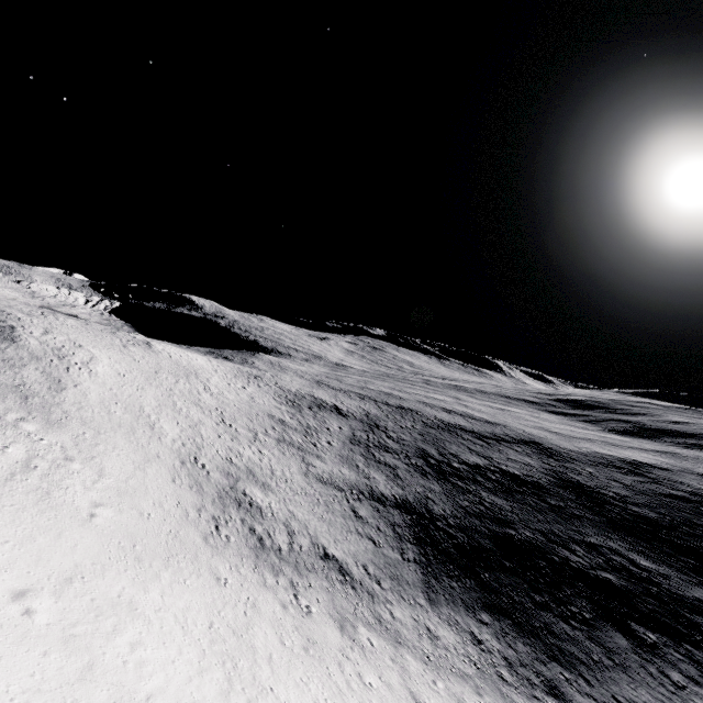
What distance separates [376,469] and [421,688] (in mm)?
28697

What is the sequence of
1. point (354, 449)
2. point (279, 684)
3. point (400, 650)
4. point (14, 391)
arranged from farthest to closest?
point (354, 449)
point (14, 391)
point (400, 650)
point (279, 684)

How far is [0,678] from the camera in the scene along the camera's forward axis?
420 inches

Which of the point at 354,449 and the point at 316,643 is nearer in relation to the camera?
the point at 316,643

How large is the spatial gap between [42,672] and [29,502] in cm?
1143

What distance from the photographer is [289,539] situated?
30.0 m

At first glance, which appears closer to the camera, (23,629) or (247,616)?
(23,629)

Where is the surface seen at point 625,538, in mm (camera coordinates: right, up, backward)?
(32479, -22195, -41656)

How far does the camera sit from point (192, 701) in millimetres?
13477

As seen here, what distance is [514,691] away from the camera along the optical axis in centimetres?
2253

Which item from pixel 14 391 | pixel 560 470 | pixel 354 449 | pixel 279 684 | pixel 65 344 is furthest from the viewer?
pixel 560 470

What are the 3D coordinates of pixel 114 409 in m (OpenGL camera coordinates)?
(-22.81, -5.56, -33.88)

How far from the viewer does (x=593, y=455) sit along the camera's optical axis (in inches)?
2815

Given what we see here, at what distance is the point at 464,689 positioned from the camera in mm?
21547

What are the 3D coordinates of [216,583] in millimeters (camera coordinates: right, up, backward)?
(-8440, -14572, -22047)

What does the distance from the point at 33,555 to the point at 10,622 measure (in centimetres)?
456

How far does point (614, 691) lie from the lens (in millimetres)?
23484

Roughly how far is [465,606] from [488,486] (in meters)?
23.9

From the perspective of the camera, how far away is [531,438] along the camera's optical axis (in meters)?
78.4

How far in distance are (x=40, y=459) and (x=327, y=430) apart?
1529 inches

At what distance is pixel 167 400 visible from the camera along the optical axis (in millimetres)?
41906

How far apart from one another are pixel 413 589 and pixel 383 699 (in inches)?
490

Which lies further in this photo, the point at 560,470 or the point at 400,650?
the point at 560,470
